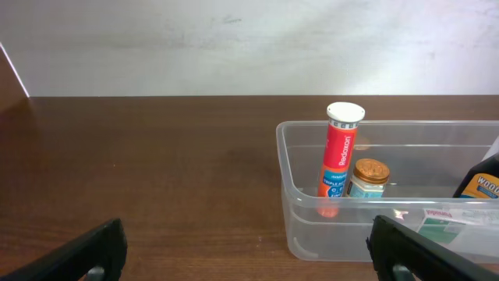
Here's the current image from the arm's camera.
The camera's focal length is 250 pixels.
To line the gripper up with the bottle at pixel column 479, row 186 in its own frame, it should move 255 mm right and 96 mm down.
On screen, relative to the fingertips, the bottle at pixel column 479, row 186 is higher.
